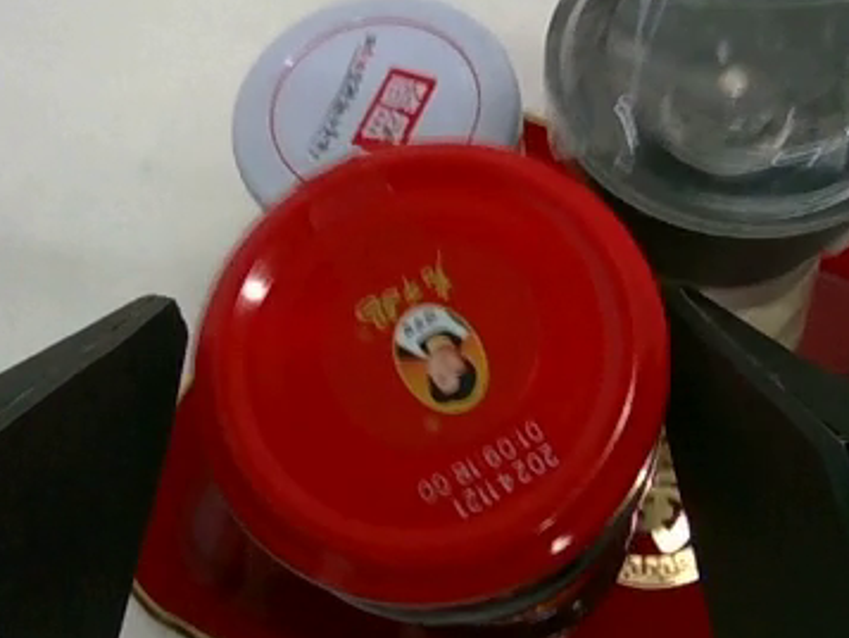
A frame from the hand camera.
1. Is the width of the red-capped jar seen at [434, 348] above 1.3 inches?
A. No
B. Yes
B
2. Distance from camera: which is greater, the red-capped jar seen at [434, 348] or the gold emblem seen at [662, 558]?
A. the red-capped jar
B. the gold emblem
B
